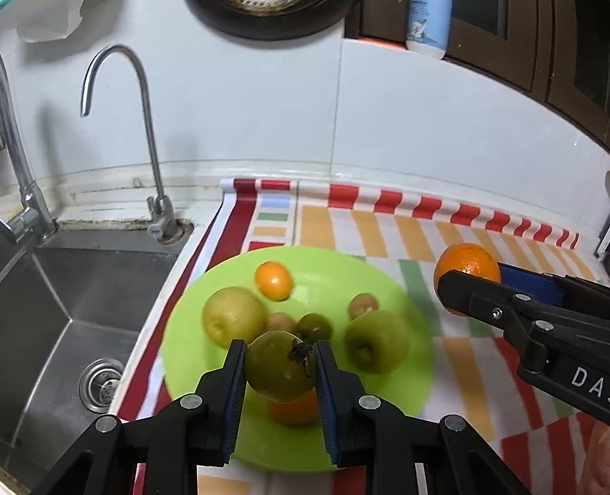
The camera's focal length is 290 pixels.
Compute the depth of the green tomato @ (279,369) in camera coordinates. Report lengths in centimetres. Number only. 9.4
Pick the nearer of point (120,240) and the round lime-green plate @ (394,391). round lime-green plate @ (394,391)
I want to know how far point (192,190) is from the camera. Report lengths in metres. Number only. 0.415
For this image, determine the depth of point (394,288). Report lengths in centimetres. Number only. 26.8
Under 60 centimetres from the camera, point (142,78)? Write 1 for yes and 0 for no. 1
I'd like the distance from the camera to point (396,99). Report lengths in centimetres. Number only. 34.4
